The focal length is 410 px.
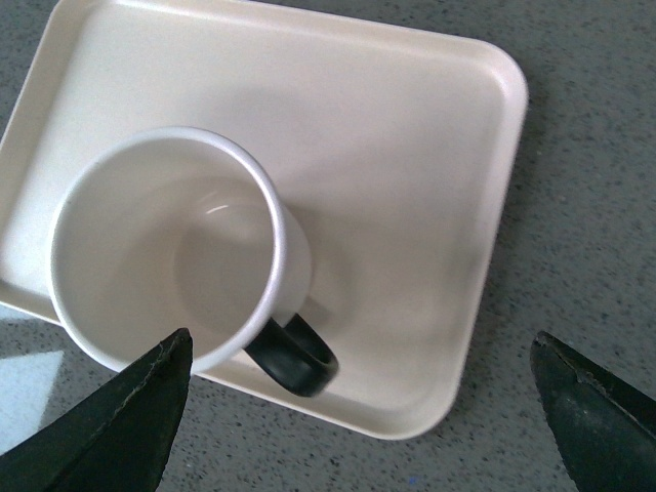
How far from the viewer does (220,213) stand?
241 millimetres

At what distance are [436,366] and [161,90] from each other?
0.24 m

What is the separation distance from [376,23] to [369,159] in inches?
3.22

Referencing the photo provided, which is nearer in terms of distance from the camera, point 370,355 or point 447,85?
point 370,355

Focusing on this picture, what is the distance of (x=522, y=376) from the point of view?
0.21 meters

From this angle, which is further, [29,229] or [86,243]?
[29,229]

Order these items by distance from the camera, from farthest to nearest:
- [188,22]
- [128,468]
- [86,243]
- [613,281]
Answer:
[188,22] > [613,281] > [86,243] > [128,468]

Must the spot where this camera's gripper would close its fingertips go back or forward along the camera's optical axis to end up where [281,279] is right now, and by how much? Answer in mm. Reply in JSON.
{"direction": "forward", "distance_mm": 42}

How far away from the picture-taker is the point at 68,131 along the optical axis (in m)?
0.26

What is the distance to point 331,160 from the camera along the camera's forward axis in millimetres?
239

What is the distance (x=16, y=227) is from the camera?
257 mm

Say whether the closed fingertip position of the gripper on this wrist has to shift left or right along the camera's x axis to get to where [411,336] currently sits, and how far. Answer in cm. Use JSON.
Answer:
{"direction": "right", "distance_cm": 3.6}

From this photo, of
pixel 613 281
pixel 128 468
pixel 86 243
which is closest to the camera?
pixel 128 468

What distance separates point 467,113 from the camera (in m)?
0.23

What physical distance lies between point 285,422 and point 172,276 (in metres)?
0.10

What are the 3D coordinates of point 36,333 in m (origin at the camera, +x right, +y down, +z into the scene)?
(-0.176, 0.050, 0.244)

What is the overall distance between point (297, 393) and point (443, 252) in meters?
0.11

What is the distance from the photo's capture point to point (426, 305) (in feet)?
0.71

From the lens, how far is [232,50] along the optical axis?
25.9 centimetres

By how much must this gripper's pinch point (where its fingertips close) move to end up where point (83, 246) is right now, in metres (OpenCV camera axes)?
(-0.105, -0.024, 0.060)

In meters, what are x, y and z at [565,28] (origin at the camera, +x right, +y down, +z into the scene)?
(0.139, -0.131, 0.237)

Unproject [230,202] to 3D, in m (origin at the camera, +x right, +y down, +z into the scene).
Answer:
(-0.058, -0.029, 0.240)

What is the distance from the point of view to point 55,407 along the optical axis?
0.23 metres

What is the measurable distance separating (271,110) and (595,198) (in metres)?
0.19

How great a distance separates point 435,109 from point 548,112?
0.06m

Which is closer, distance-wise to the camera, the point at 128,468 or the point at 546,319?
the point at 128,468

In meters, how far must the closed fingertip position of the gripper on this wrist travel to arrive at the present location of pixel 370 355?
0.12
